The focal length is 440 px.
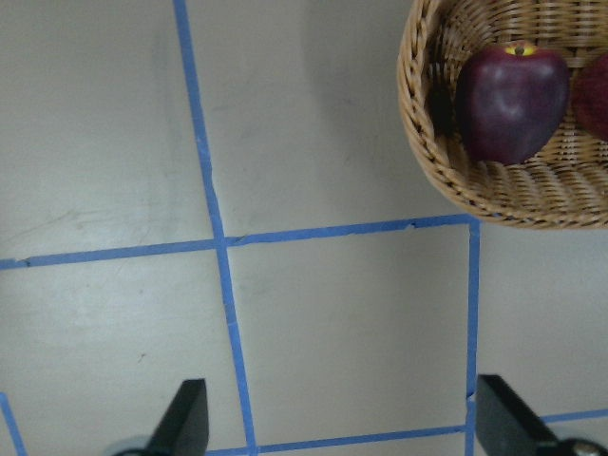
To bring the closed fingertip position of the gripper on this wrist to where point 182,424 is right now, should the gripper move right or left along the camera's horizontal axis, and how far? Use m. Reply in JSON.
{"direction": "left", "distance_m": 0.045}

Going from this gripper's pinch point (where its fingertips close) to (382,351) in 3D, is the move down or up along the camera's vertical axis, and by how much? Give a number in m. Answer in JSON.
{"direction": "down", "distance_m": 0.064}

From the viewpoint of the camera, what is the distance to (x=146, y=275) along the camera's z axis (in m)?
0.407

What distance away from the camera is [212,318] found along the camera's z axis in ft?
1.389

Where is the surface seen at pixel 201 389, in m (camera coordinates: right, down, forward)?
(-0.033, 0.051, 0.140)

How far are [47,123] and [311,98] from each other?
219 mm

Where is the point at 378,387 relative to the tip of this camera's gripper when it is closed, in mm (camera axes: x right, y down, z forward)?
(64, 105, 295)

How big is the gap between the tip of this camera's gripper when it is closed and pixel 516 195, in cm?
25.5

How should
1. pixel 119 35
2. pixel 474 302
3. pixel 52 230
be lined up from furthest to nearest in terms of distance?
pixel 474 302
pixel 52 230
pixel 119 35

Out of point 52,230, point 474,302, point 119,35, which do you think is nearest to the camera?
point 119,35

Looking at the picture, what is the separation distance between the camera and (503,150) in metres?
0.337

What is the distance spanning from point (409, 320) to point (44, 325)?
1.154ft

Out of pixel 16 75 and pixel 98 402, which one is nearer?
pixel 16 75

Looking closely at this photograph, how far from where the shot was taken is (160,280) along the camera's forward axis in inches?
16.11

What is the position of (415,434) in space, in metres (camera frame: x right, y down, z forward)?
(0.119, 0.221, 0.475)

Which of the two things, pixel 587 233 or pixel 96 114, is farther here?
pixel 587 233

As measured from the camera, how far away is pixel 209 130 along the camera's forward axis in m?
0.369

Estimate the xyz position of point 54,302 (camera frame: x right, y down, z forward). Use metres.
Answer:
(-0.235, 0.068, 0.413)

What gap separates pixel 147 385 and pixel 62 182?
0.214m

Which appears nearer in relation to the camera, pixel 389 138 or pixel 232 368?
pixel 389 138

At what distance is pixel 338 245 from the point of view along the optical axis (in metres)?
0.405

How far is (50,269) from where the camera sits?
1.320ft

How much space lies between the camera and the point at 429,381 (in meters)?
0.456

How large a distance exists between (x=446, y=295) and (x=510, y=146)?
15.8cm

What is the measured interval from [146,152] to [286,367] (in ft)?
0.801

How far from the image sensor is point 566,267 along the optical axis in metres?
0.421

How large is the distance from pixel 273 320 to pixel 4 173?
0.881 feet
